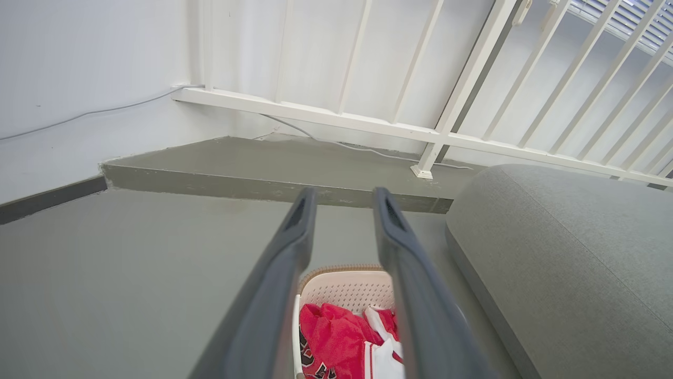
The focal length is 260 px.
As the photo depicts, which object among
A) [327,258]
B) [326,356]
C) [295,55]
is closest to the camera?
[326,356]

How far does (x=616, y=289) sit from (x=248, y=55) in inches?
39.74

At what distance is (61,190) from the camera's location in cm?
58.0

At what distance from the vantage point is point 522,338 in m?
0.477

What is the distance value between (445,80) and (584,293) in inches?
33.75

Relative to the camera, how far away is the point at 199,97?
70.0 centimetres

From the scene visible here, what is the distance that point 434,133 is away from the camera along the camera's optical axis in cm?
90.4

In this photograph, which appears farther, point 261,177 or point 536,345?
point 261,177

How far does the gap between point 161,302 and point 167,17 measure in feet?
2.054

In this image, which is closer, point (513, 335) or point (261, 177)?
point (513, 335)

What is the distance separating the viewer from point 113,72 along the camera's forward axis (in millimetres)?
547

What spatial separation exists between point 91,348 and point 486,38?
45.95 inches

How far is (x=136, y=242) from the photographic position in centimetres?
56.6

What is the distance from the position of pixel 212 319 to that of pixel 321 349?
0.737 ft

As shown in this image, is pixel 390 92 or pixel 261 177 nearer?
pixel 261 177

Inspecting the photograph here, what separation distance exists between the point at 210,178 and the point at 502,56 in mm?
1124

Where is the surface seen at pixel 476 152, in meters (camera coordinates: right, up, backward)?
(0.664, 0.137, -1.203)

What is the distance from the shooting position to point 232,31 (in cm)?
72.5

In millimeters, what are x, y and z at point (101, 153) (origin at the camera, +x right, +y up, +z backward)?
(-586, 68, -615)

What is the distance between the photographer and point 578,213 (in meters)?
0.475

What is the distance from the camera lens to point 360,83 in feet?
3.310

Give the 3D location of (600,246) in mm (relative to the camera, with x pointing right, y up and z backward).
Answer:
(454, -112, -417)

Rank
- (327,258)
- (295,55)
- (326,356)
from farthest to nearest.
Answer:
1. (295,55)
2. (327,258)
3. (326,356)
